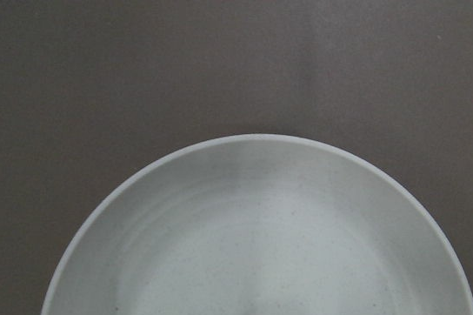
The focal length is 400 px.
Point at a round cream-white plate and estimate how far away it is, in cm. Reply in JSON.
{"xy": [174, 244], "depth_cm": 21.8}
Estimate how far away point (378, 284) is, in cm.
22.0
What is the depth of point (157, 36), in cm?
23.1
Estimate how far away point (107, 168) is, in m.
0.229
